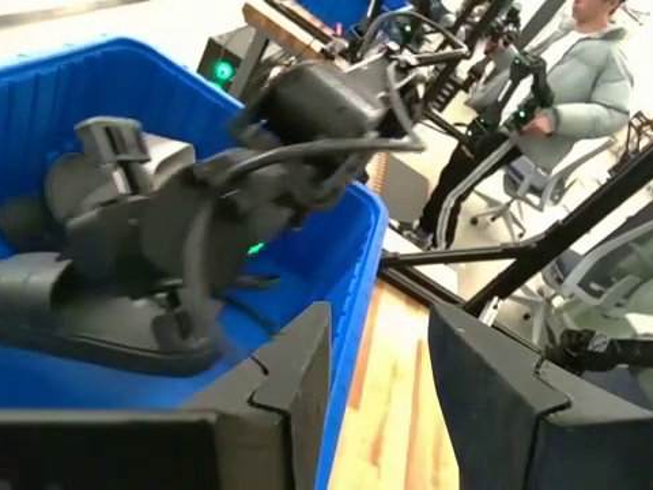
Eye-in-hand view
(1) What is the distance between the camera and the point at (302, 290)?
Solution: The camera's distance to the point at (302, 290) comes out to 73.0 cm.
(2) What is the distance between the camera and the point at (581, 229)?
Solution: The camera's distance to the point at (581, 229) comes out to 71.8 cm.
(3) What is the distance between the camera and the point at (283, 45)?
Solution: The camera's distance to the point at (283, 45) comes out to 166.1 cm.
